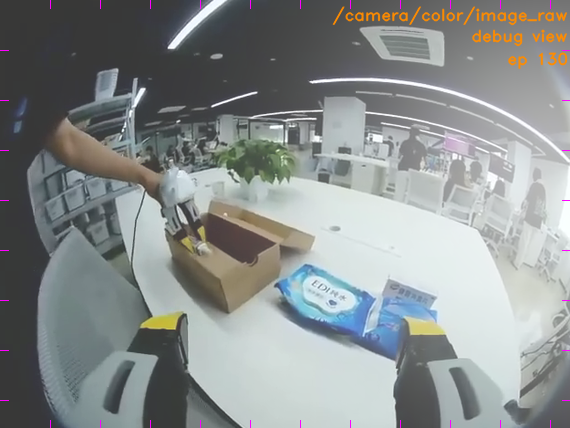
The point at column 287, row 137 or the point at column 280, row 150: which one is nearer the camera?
point at column 280, row 150
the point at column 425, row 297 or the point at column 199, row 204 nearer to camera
point at column 425, row 297
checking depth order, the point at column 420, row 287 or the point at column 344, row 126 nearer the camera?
point at column 420, row 287
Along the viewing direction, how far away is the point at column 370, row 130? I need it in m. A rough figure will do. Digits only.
5.53
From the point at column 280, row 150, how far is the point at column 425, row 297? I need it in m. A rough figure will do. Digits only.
0.80
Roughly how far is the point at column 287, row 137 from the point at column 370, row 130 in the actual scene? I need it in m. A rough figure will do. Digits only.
2.77
